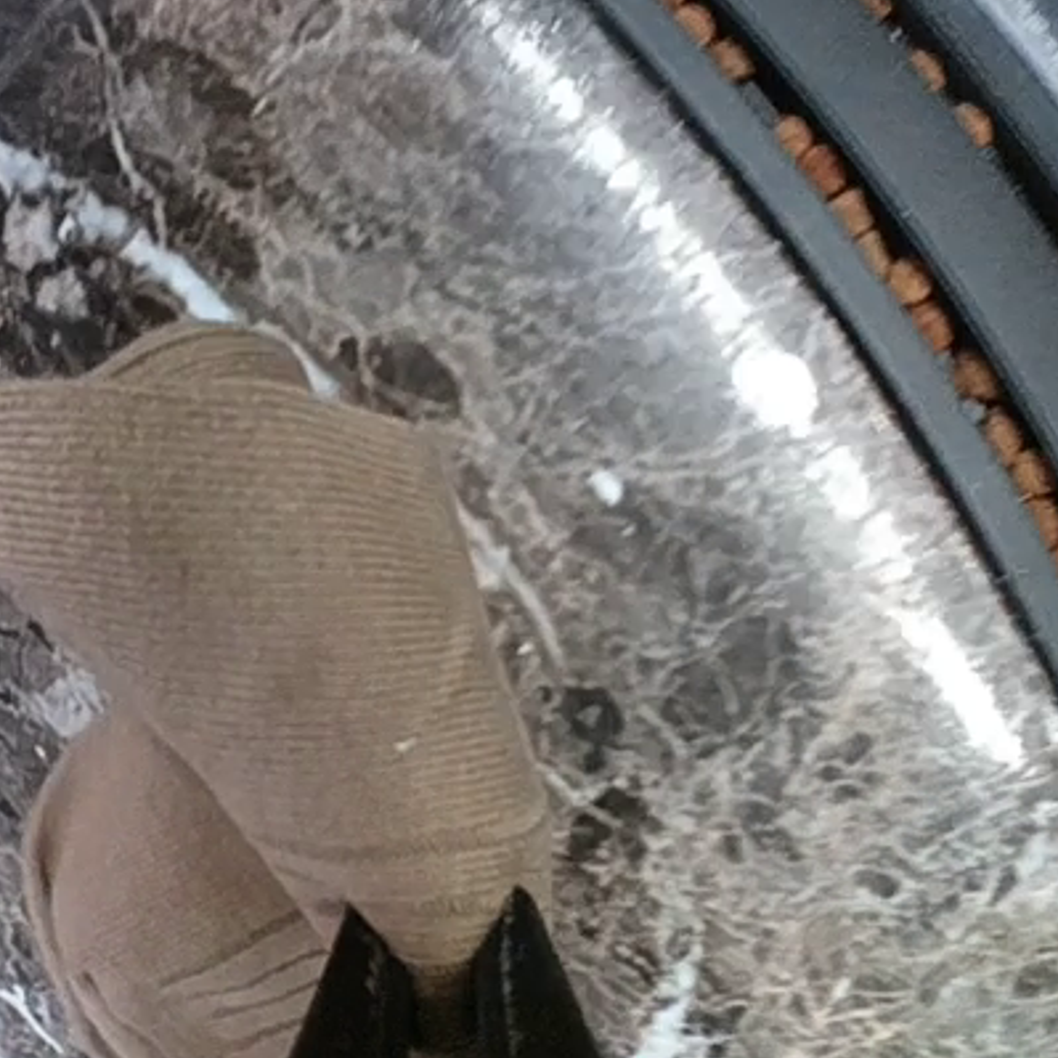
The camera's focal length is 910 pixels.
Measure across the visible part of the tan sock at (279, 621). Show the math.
Real span ≈ 4.0 cm
Opposite edges: (158, 733), (441, 472)
Apparent span = √((441 - 158)² + (733 - 472)²) = 385 px
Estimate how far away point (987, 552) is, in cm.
11.7
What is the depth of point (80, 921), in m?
0.118
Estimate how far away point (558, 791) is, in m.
0.124
